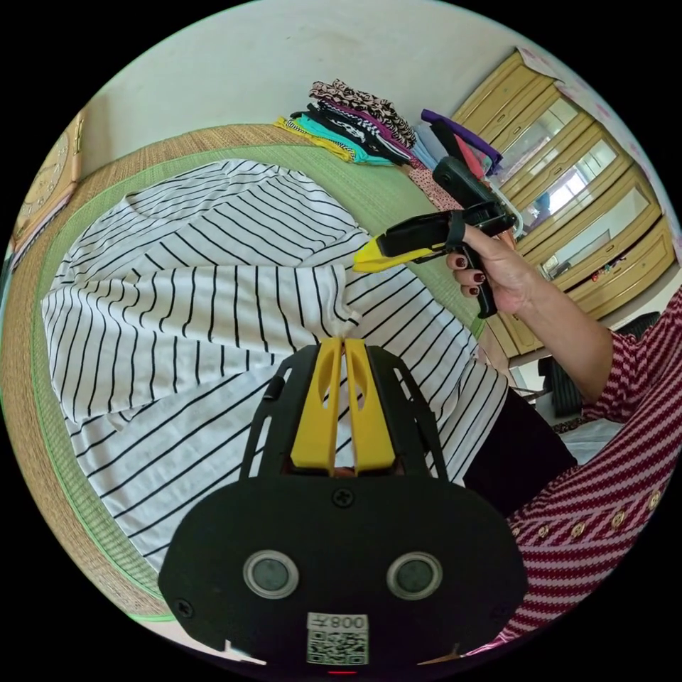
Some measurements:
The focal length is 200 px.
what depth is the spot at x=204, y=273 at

About 19.7 centimeters.

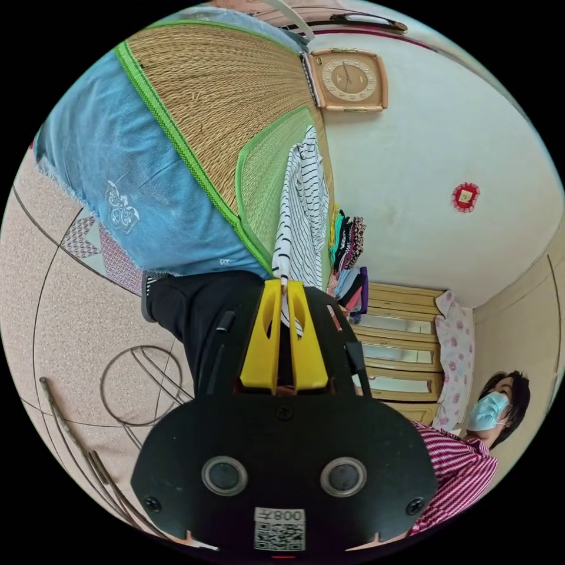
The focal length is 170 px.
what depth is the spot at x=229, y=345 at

About 7.5 centimeters.

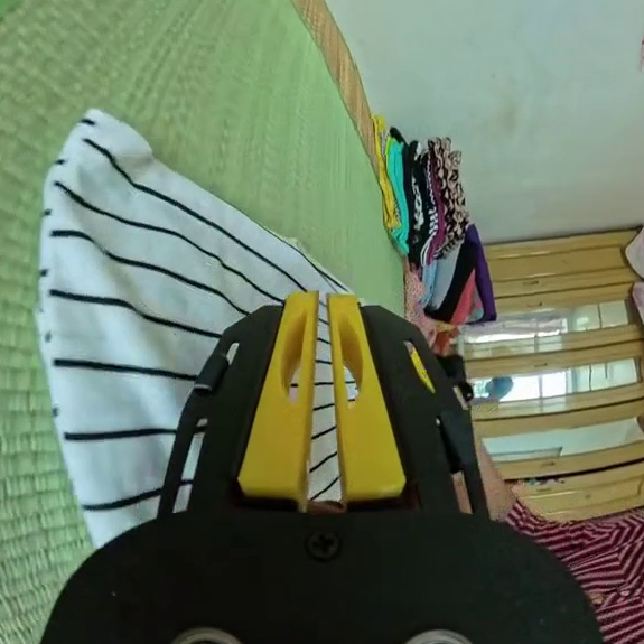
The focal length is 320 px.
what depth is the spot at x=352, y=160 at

About 59.2 centimeters.

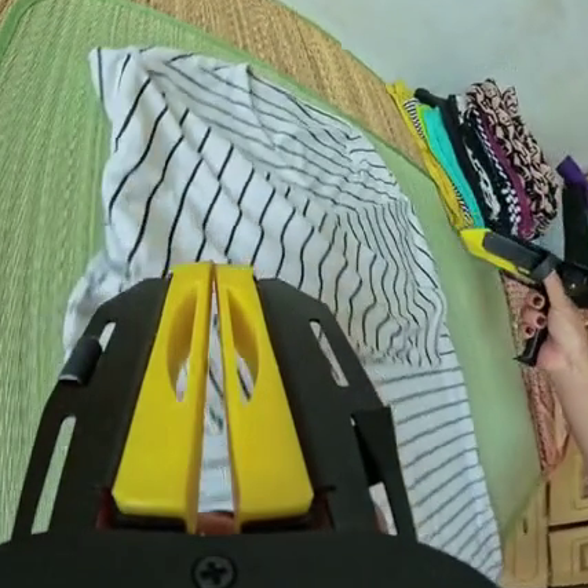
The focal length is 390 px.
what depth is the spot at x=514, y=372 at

About 88.7 centimeters.

